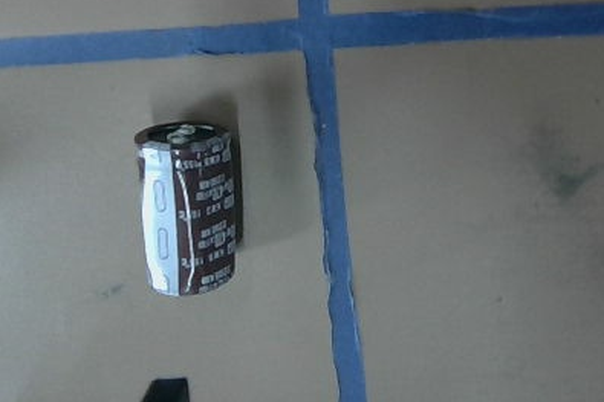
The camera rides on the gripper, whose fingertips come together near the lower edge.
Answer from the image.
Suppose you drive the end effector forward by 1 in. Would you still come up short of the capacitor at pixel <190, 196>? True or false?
true
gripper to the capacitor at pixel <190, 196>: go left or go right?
left
